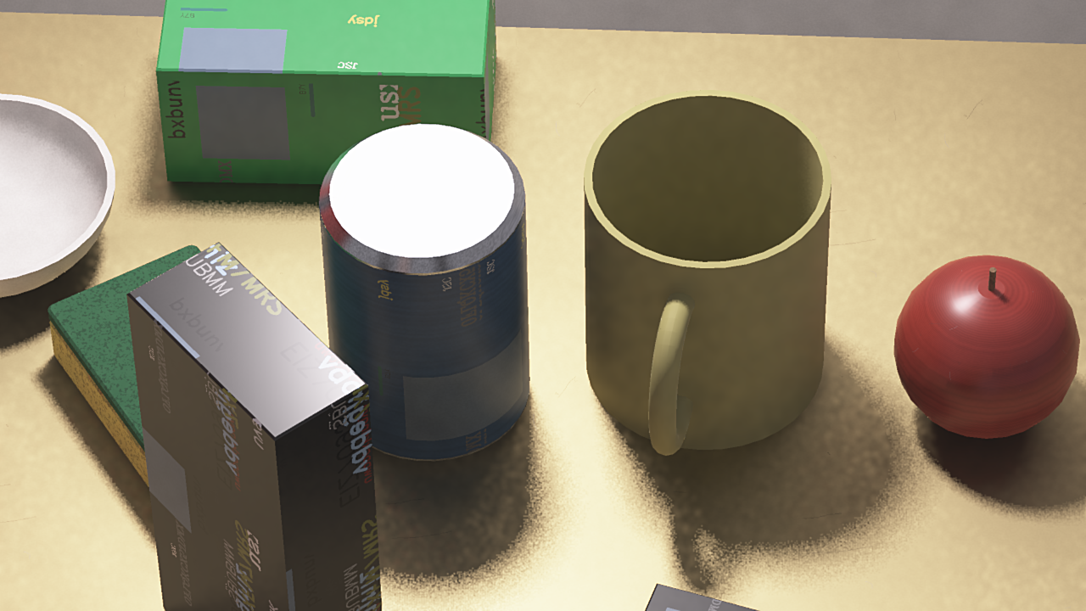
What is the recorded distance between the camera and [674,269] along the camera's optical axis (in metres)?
1.678

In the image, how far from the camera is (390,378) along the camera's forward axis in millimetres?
1710

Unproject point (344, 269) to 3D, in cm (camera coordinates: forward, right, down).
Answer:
(168.2, -7.1, -1.3)

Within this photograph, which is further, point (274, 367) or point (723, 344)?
point (723, 344)

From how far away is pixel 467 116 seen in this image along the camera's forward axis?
71.27 inches

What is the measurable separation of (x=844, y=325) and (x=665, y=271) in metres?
0.131

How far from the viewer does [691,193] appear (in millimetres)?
1771

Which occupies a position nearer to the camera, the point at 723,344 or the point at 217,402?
the point at 217,402

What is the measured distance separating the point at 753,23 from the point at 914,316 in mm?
346

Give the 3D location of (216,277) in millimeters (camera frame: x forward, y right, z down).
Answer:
(1579, -109, -10)

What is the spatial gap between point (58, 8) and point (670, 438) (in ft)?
1.578

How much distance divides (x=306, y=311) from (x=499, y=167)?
0.450 ft

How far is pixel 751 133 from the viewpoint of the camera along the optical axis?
5.716 feet

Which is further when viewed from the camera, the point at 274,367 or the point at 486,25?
the point at 486,25

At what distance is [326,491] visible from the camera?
156.8 cm

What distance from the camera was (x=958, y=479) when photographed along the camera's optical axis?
173.7 centimetres

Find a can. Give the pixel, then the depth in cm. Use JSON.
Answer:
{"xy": [429, 287], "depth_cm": 167.1}

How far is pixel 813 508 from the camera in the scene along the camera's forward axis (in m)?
1.728
